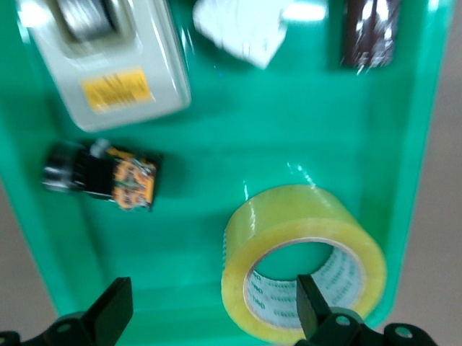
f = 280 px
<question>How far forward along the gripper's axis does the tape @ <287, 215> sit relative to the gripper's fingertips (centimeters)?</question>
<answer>1.6 cm</answer>
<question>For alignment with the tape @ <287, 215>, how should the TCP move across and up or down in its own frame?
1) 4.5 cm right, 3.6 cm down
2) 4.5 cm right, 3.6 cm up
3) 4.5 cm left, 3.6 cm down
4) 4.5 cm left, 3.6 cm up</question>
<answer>2</answer>
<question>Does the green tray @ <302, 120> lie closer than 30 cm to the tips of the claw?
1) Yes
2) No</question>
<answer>1</answer>
